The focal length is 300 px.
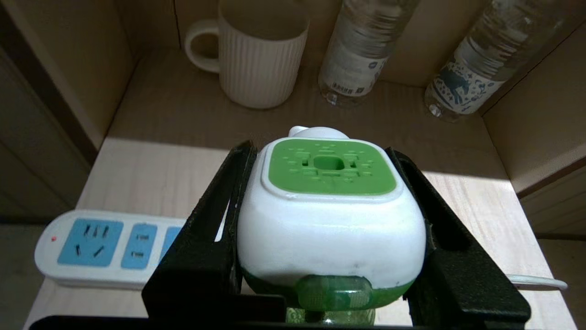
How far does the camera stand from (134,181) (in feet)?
0.95

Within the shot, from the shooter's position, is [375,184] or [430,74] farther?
[430,74]

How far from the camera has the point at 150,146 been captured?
31.6 cm

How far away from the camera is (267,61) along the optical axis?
0.31 m

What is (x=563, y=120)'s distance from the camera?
0.33 m

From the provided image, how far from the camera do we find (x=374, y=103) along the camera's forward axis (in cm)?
42.2

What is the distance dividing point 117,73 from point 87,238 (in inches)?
7.70

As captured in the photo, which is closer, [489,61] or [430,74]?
[489,61]

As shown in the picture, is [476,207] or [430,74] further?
[430,74]

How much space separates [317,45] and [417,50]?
0.466 feet

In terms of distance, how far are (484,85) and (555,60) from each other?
3.10 inches

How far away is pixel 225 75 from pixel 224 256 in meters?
0.31

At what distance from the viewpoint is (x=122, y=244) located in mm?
222

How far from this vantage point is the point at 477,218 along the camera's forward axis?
0.34 m

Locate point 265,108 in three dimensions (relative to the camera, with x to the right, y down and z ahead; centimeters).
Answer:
(-3.6, -7.3, 37.2)

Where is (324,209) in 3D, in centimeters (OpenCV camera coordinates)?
(0.7, 1.0, 7.2)

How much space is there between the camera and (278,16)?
0.33 m
